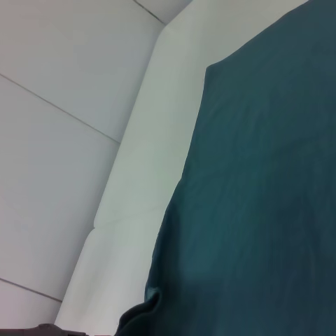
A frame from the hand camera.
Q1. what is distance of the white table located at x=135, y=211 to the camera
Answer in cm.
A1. Approximately 76.6 cm.

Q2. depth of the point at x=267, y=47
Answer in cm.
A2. Approximately 64.3 cm.

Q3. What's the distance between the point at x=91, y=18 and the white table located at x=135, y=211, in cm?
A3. Approximately 54.6 cm.

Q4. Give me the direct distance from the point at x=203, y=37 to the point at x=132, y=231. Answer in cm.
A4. Approximately 43.6 cm.

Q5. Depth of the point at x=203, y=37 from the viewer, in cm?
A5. Approximately 89.4 cm.

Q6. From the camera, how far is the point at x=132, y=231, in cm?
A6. Approximately 73.9 cm.

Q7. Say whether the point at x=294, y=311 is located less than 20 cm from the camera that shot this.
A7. No.

